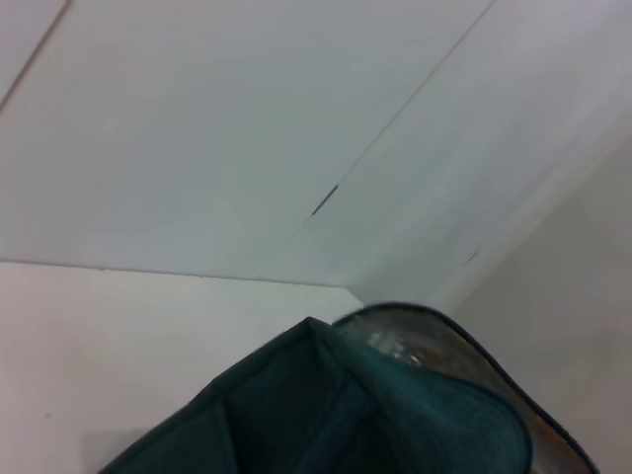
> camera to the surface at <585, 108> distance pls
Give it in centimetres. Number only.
105.2
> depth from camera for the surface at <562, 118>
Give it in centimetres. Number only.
100.4
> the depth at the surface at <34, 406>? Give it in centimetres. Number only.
32.4
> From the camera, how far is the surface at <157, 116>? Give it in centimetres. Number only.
40.1
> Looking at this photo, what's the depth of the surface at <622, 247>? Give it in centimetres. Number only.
150.1
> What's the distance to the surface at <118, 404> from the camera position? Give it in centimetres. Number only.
37.1
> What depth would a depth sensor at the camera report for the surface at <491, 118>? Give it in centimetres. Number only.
79.5
